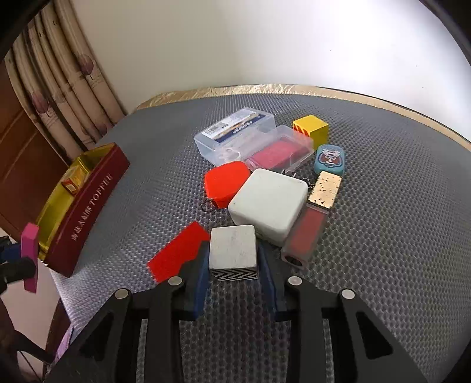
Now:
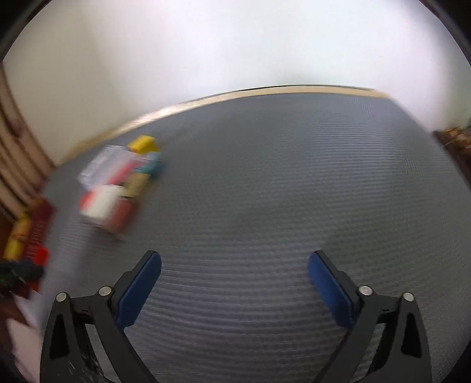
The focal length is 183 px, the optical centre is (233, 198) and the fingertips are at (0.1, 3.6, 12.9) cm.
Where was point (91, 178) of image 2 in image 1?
[216, 142]
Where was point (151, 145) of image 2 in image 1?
[324, 132]
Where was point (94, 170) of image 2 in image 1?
[220, 132]
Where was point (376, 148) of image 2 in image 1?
out of view
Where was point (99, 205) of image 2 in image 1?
[269, 205]
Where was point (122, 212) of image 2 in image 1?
[319, 232]
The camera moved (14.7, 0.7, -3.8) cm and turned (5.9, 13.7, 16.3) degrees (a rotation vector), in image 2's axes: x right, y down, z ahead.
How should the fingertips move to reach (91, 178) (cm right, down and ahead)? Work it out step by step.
Same point in image 1: (216, 142)
Lens distortion: too large to triangulate
Depth ≈ 21.6 cm
Right of the camera ≈ -21.7 cm
Down from the camera ≈ -3.0 cm
From the fingertips = (right, down, depth) - fingertips = (-21.7, -3.0, 21.6) - (0.1, 3.6, 12.9) = (-21.8, -6.6, 8.7) cm
Is that point where the fingertips would close? no
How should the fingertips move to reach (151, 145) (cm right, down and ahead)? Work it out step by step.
Same point in image 1: (324, 132)
Lens distortion: too large to triangulate
Depth ≈ 23.1 cm
Right of the camera ≈ -11.5 cm
Down from the camera ≈ -7.4 cm
From the fingertips = (right, down, depth) - fingertips = (-11.5, -7.4, 23.1) - (0.1, 3.6, 12.9) = (-11.6, -11.0, 10.2) cm
Is that point where the fingertips would close? no
